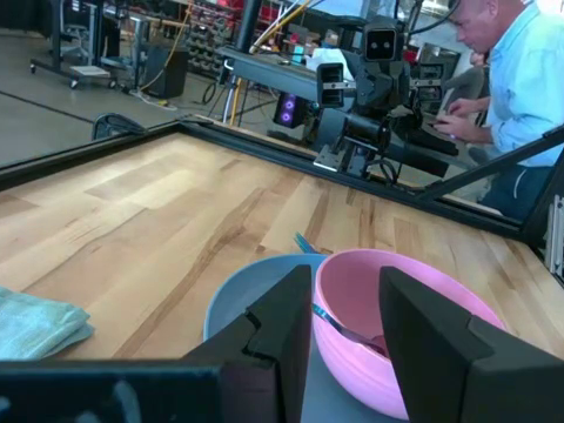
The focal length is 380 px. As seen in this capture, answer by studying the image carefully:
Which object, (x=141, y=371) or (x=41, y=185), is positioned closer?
(x=141, y=371)

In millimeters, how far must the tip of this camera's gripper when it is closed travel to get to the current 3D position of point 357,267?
236

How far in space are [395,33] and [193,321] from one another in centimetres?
45.8

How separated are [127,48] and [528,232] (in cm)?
435.3

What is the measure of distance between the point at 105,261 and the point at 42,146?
2.460 m

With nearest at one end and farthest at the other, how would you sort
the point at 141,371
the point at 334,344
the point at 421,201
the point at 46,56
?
1. the point at 141,371
2. the point at 334,344
3. the point at 421,201
4. the point at 46,56

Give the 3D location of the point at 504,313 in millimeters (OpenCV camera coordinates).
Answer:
(291, 133, 471)

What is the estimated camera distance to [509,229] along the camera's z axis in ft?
2.392

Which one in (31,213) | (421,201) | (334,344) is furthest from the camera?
(421,201)

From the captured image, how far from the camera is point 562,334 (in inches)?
17.98

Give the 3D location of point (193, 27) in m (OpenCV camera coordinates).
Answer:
(-1.004, -2.100, 4.439)

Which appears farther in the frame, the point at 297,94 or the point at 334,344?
the point at 297,94

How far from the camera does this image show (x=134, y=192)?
0.531 meters

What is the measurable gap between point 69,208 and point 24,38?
559.4 cm

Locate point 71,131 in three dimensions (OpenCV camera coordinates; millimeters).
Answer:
(-1460, -559, 2758)

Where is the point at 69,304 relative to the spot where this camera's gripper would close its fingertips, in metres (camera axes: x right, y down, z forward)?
(-0.182, 0.052, 0.197)

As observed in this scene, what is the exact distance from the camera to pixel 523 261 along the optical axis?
2.121 feet

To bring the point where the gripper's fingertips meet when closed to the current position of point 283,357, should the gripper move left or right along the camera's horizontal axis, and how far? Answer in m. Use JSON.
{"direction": "left", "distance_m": 0.019}

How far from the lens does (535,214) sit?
27.61 inches

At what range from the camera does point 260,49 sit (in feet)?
4.189

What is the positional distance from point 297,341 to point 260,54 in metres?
1.262

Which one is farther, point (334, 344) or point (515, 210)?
point (515, 210)

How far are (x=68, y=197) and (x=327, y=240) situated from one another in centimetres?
33.1

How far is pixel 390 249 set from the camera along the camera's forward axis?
1.836 feet

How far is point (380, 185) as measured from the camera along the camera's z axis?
758 millimetres

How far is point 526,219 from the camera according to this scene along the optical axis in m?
0.716

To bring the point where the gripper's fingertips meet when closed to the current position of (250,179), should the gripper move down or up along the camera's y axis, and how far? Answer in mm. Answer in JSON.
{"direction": "up", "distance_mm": 77}
